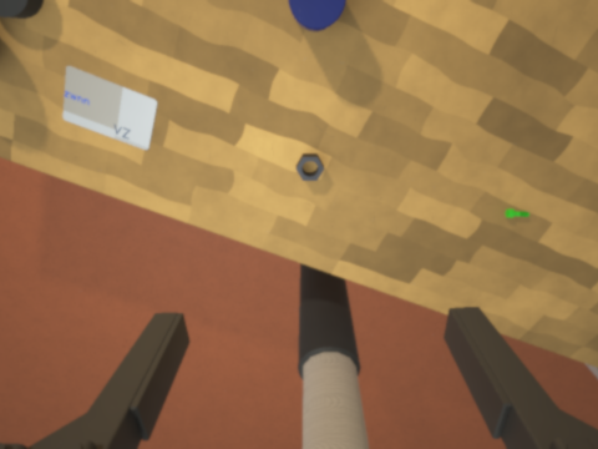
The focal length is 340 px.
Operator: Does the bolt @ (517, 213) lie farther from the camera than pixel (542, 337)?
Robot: Nope.
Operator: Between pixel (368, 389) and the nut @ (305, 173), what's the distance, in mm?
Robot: Approx. 1386 mm.
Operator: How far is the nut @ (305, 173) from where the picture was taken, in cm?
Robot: Approx. 35.7 cm.
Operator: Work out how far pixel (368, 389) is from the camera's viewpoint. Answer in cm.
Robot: Approx. 147.1 cm.
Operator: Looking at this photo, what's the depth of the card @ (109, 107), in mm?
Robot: Approx. 336 mm.
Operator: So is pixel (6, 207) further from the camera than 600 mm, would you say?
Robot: Yep.
